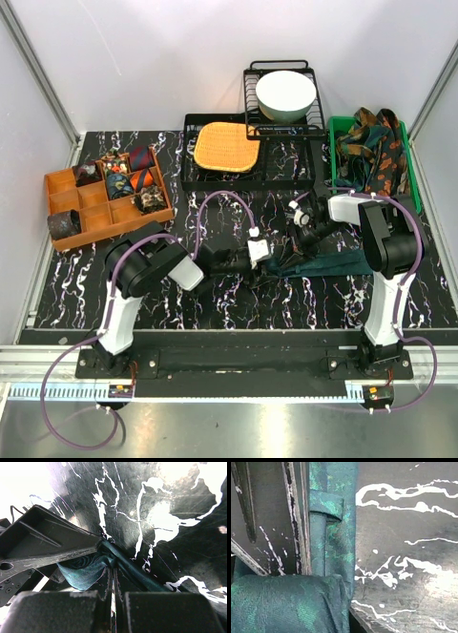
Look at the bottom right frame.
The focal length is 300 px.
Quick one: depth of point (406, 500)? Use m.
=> I'd say 0.196 m.
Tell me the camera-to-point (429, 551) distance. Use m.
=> It's roughly 0.180 m from the lens.
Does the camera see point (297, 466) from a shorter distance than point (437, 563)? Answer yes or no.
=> Yes.
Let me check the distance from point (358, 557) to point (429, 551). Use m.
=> ~0.041 m
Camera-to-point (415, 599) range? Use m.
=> Its depth is about 0.164 m.
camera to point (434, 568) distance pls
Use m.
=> Estimated at 0.174 m.
